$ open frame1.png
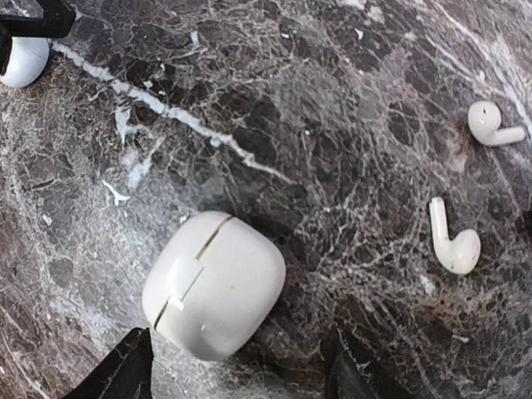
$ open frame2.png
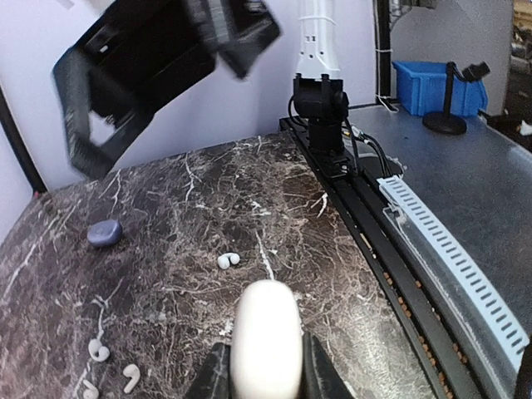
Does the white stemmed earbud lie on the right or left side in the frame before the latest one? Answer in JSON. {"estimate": "left"}
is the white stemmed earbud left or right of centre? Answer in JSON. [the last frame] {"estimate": "left"}
